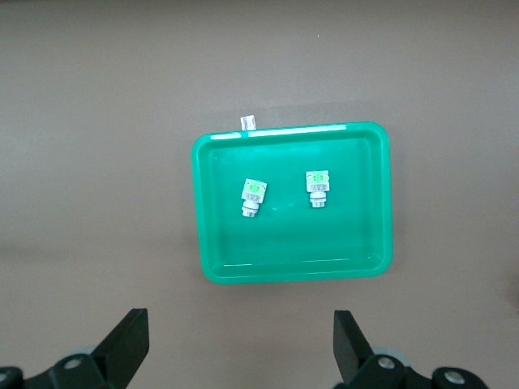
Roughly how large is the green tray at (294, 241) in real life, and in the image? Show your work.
True span ≈ 32.9 cm
Edges: (196, 211), (390, 197)
Apparent span = √((390 − 196)² + (211 − 197)²) = 195 px
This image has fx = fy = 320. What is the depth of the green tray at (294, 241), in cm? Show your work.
Distance from the camera = focal length × true span ÷ apparent span = 320 × 32.9 ÷ 195 = 54.0 cm
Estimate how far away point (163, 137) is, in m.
0.56
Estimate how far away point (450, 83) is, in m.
0.52
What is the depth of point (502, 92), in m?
0.52
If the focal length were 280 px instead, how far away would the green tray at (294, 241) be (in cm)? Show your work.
Distance from the camera = focal length × true span ÷ apparent span = 280 × 32.9 ÷ 195 = 47.2 cm
